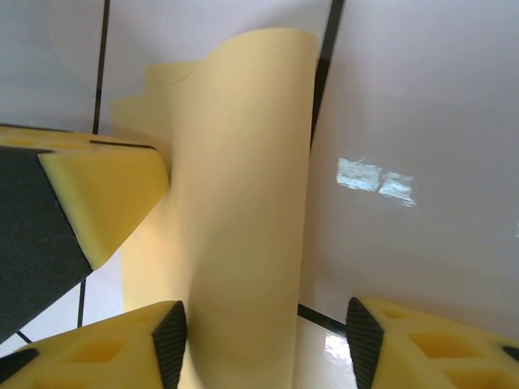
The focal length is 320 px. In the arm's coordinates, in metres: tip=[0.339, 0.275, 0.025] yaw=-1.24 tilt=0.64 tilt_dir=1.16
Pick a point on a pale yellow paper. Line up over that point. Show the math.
Pale yellow paper: at (216, 247)
Where the gripper would land: (266, 316)
Offset right in the image ≈ -0.016 m
Offset up in the image ≈ 0.019 m
Image right, in the arm's axes = (cos(yaw), sin(yaw)) = (cos(-1.24), sin(-1.24)) = (0.325, -0.946)
Image up, in the arm's axes = (-sin(yaw), cos(yaw)) = (0.946, 0.325)
Move = offset right · image right + offset up · image up = -0.016 · (0.325, -0.946) + 0.019 · (0.946, 0.325) = (0.013, 0.021) m
New position = tip + move = (0.339, 0.275) + (0.013, 0.021) = (0.352, 0.296) m
Distance to move = √(0.013² + 0.021²) = 0.025 m
Lined up before moving (within 0.02 m)? 0.025 ≥ 0.02, so no
